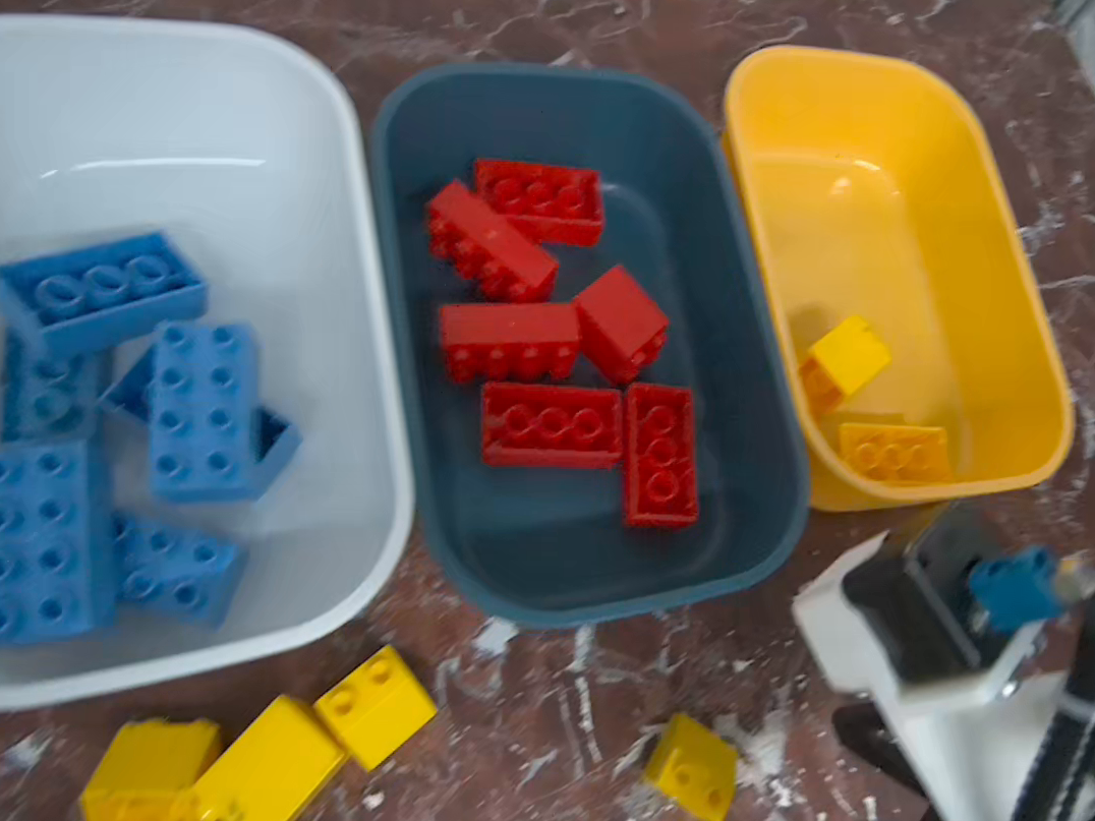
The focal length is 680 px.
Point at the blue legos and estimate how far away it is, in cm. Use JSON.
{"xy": [200, 408], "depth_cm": 25.7}
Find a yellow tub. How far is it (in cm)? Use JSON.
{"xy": [1040, 321], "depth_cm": 37.3}
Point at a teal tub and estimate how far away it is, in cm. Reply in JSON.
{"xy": [597, 611], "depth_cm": 25.8}
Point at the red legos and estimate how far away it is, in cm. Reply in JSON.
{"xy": [552, 423], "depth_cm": 32.4}
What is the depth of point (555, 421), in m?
0.32
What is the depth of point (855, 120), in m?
0.43
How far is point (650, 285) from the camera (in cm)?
38.2
